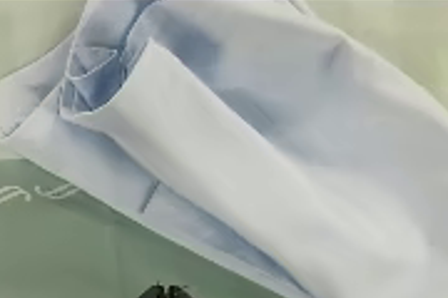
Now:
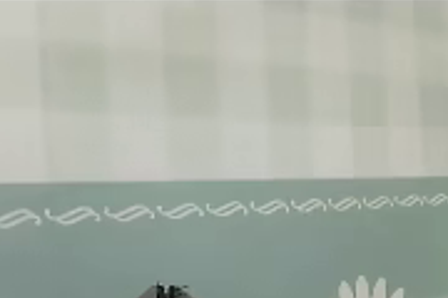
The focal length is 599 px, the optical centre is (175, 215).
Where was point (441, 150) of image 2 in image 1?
out of view
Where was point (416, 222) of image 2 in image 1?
out of view
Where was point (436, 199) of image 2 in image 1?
out of view
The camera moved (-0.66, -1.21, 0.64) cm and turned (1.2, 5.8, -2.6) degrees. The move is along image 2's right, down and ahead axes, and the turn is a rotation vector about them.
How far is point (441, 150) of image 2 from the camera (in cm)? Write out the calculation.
Match in image 1: out of view, so can't triangulate
Depth: about 49.3 cm
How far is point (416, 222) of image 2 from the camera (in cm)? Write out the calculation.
Match in image 1: out of view, so can't triangulate
Depth: about 47.5 cm
